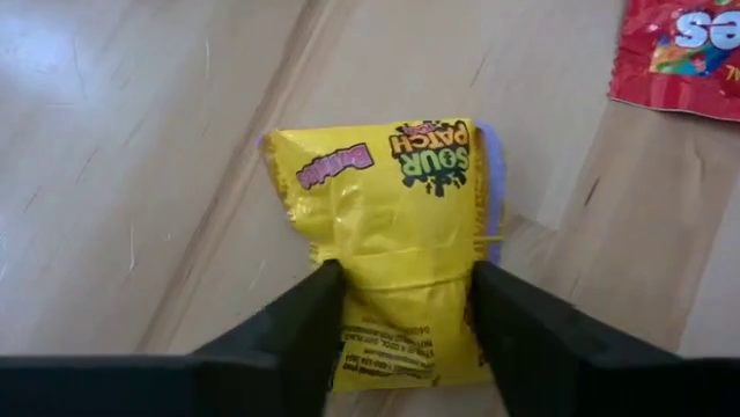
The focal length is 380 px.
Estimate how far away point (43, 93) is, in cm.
12.1
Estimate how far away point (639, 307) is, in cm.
10.8
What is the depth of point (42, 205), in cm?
11.6
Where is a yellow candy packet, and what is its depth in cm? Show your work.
Location: (387, 261)
Edge pixels: (376, 125), (395, 388)
Apparent span = √((395 - 376)² + (388 - 125)²) = 264 px
Actual span ≈ 6.9 cm
Distance = focal length × actual span / apparent span = 380 × 6.9 / 264 = 9.9 cm
